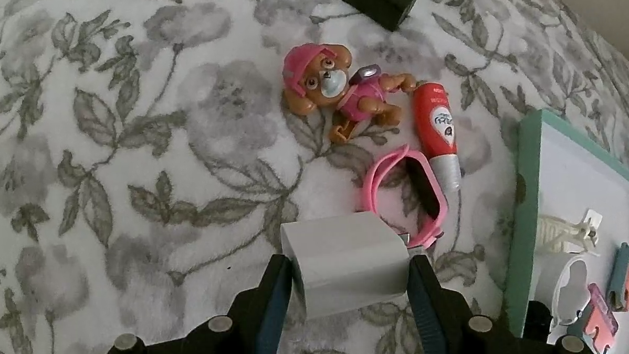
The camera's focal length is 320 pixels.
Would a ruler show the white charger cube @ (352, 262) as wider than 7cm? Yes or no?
no
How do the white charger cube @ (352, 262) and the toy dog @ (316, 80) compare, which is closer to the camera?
the white charger cube
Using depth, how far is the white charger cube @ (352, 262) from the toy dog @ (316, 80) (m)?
about 0.113m
